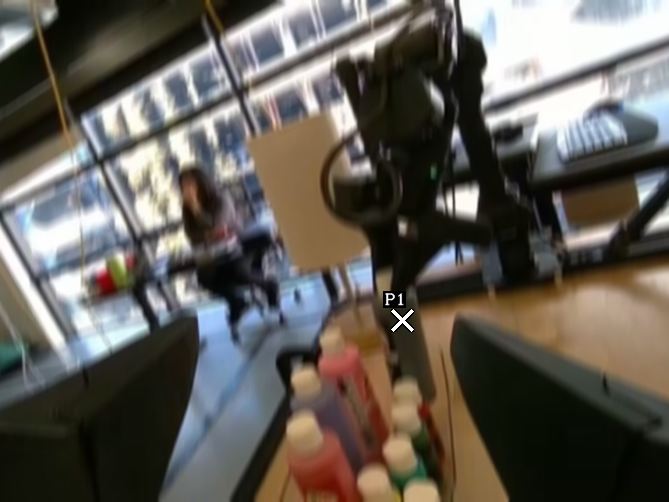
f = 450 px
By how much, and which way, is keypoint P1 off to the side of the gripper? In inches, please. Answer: Right 4.6 inches.
